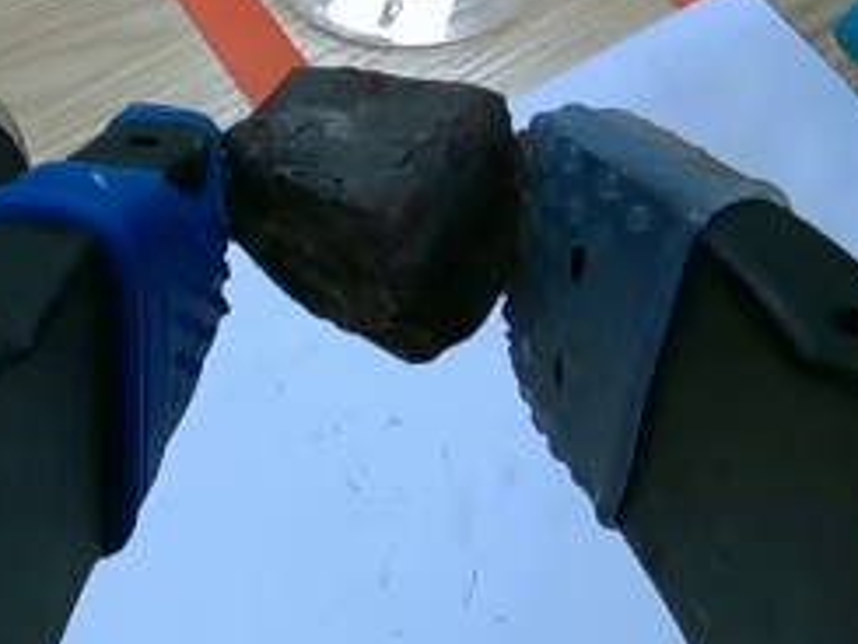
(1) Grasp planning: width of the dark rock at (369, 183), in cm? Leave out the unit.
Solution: 3.1
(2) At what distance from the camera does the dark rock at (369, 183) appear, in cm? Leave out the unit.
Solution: 13.8
